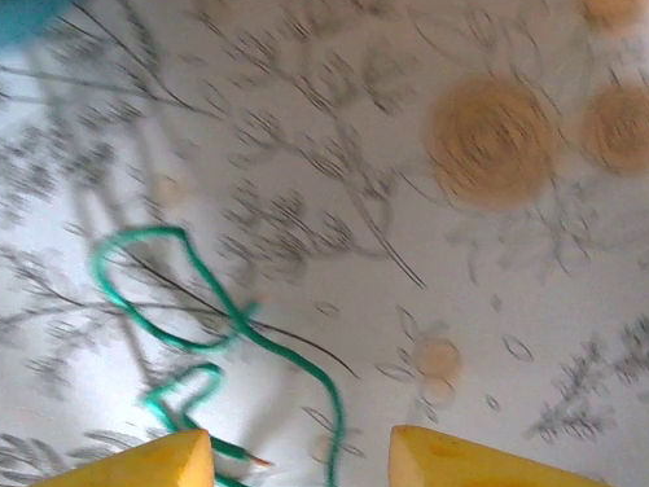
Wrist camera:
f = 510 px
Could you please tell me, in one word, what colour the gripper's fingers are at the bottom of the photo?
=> Yellow
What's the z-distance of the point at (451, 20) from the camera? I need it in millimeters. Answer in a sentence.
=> I'd estimate 151 mm.
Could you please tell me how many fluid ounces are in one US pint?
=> 16 US fluid ounces
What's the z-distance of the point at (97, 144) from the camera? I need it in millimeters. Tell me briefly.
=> 144 mm or so.
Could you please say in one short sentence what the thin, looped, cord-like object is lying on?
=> It is lying on a pale cloth with a printed plant pattern.
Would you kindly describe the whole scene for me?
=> A camera looks down at a pale surface printed with dark leafy branches and orange-brown round shapes. A green wire or cord lies in loops on the left, and two yellow gripper fingers reach in from the bottom edge. Part of a blue-green object shows in the top left corner, and the picture is somewhat blurry.
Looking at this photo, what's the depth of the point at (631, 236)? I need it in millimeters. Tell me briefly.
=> About 154 mm.
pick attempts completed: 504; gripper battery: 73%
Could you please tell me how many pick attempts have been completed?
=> 504 pick attempts
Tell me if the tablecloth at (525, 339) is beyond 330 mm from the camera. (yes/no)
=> no
